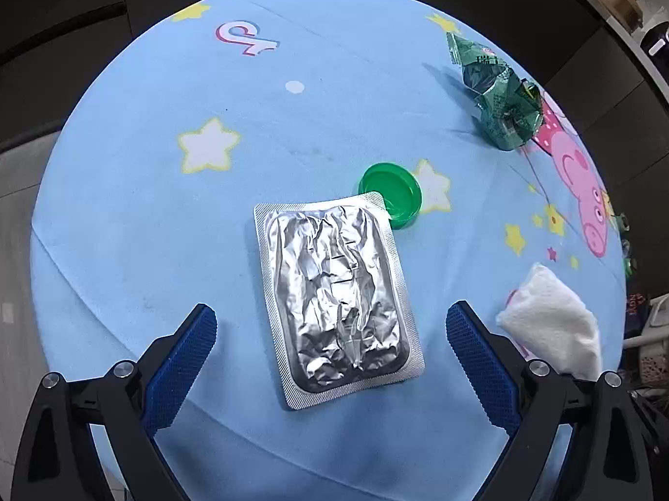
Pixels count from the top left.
1. Which direction, as seen by the camera, would carry the white tissue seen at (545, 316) toward the silver foil pouch rather than away from it: right or left?
left
2. Is it wrong to say that the silver foil pouch sits right of the green wrapper from the camera's point of view?
yes
3. Is it true that the white tissue is closer to the camera than the small green bottle cap seen at (402, 193)?
yes
4. To slide the green wrapper away from the centre of the photo, which side of it should I push, right or left?
left
5. From the camera's angle, does the white tissue head right if it's pushed at the small green bottle cap seen at (402, 193)?
no
6. To focus on the green wrapper instead of the silver foil pouch, should a photographer set the lens nearer or farther?
farther
